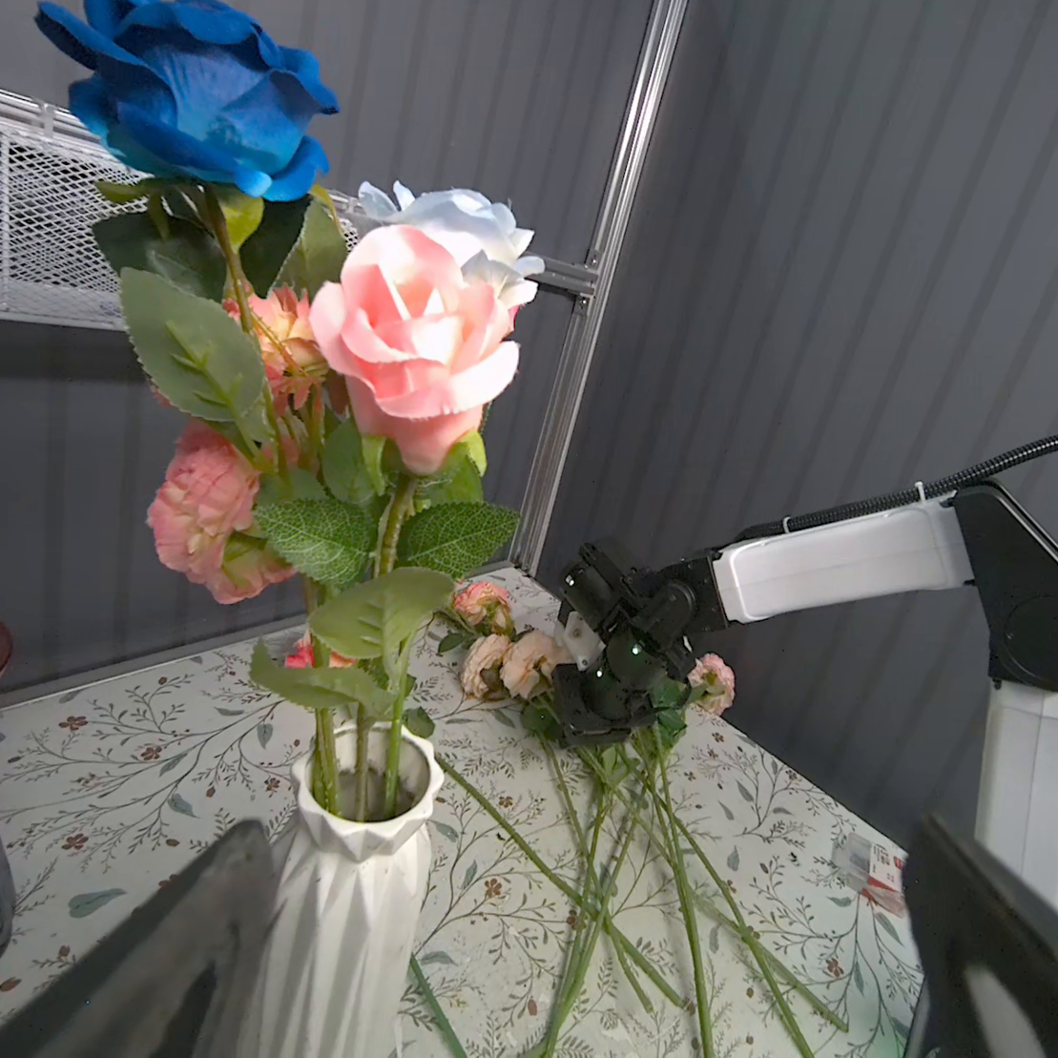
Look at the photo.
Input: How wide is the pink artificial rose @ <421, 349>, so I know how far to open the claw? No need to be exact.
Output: 2 in
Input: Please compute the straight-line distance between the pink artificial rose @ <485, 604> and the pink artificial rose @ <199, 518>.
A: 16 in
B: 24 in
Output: B
